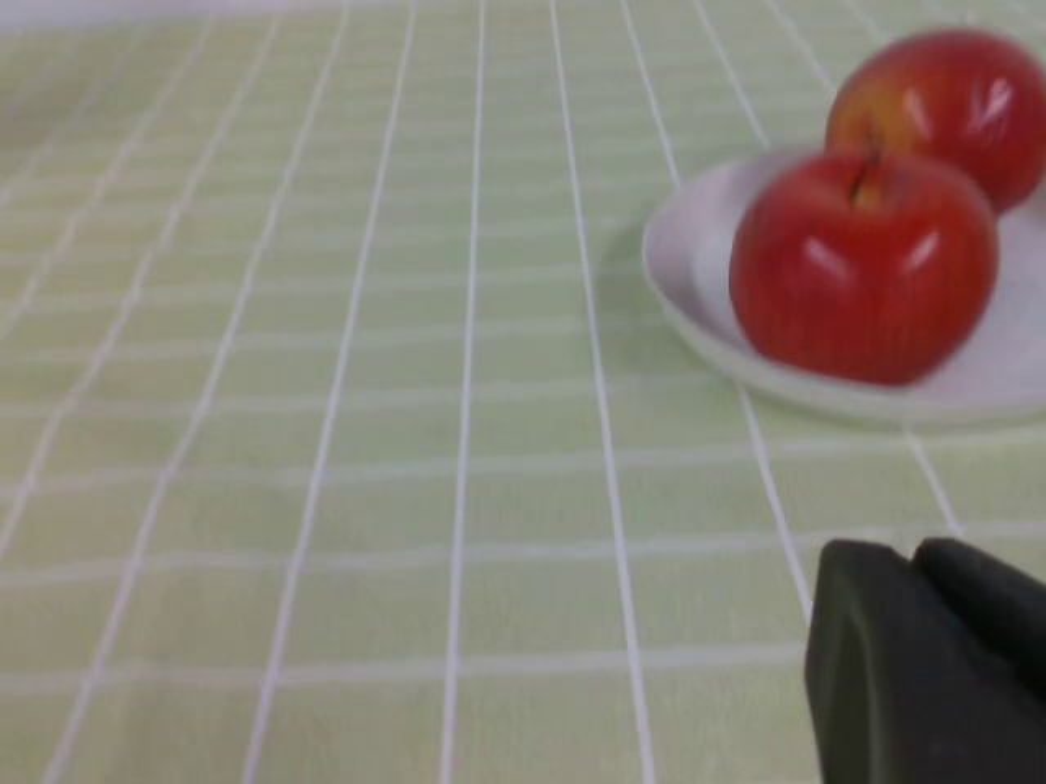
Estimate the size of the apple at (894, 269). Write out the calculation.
Physical size ≈ 7.7 cm
Opposite edges: (735, 240), (992, 287)
Size in the image = √((992 − 735)² + (287 − 240)²) = 261 px
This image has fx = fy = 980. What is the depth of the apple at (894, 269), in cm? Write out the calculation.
Distance from the camera = focal length × physical size ÷ size in the image = 980 × 7.7 ÷ 261 = 28.9 cm
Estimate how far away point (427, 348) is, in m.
0.379
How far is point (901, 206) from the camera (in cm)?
29.2
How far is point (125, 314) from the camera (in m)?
0.415
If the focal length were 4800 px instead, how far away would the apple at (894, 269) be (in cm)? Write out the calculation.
Distance from the camera = focal length × physical size ÷ size in the image = 4800 × 7.7 ÷ 261 = 141.6 cm
